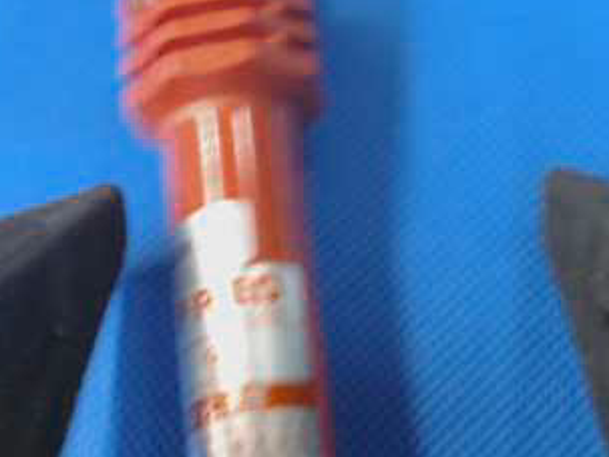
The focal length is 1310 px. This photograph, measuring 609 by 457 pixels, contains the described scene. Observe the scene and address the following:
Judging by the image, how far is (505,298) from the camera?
0.531 feet

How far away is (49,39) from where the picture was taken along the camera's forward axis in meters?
0.189

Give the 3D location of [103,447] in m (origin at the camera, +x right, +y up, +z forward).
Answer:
(-0.025, -0.027, 0.166)

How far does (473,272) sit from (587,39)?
0.121ft

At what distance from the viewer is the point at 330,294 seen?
0.167 meters

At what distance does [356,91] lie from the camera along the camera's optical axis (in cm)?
17.8

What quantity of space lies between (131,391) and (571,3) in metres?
0.079

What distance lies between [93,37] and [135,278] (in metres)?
0.036

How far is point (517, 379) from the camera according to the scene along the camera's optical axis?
0.157 m

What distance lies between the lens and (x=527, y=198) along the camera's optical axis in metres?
0.167

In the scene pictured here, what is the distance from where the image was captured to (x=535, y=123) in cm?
17.0

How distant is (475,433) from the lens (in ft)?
0.511

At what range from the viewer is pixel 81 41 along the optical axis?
0.617 feet

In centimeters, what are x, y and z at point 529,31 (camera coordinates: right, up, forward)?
(3.1, 2.7, 17.6)

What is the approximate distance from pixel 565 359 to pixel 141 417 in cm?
5.3

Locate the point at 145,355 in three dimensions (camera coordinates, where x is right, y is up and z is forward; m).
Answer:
(-0.020, -0.016, 0.170)
